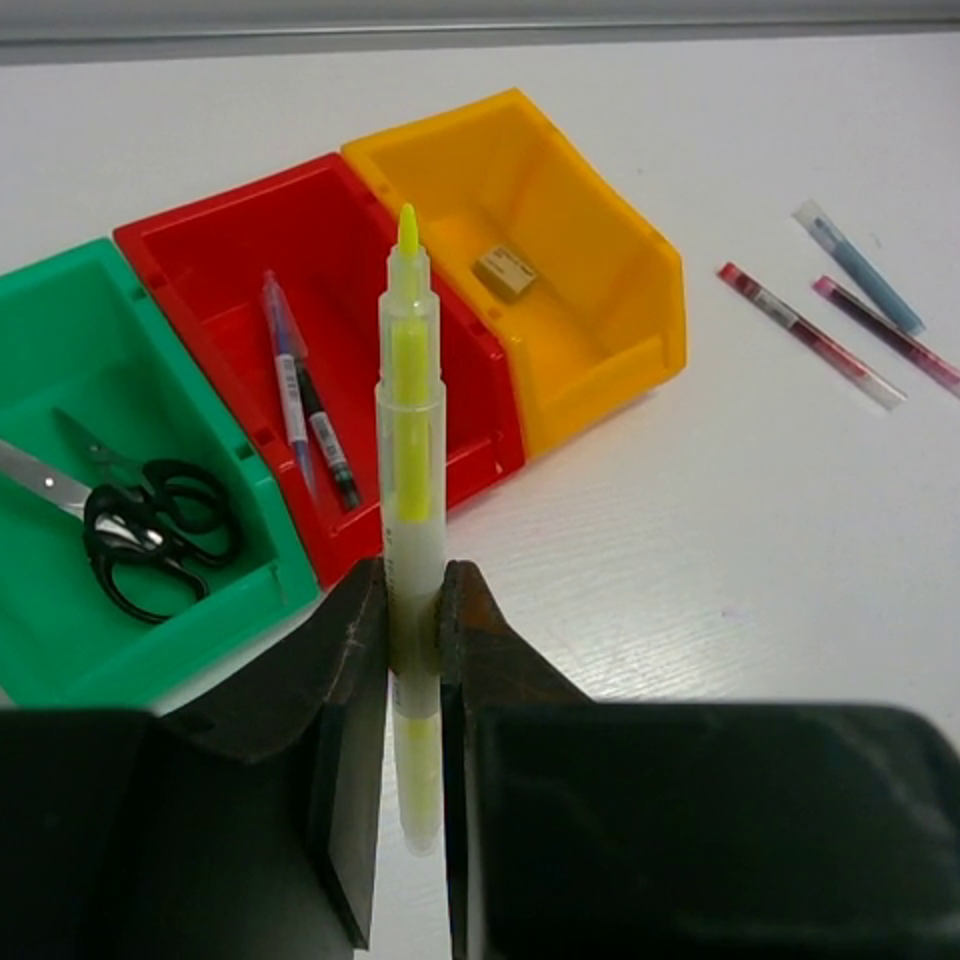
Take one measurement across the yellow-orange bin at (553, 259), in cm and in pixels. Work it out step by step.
True span ≈ 17.8 cm
Edges: (453, 110), (629, 398)
Span in the image = √((629 - 453)² + (398 - 110)²) = 338 px
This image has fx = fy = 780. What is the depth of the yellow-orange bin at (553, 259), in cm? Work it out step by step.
Distance = focal length × true span / span in the image = 780 × 17.8 / 338 = 41.1 cm
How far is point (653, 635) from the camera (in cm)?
39.0
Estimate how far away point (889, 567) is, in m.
0.434
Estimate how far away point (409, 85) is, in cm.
52.2
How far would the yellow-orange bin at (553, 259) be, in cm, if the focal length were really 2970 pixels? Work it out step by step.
Distance = focal length × true span / span in the image = 2970 × 17.8 / 338 = 156.4 cm
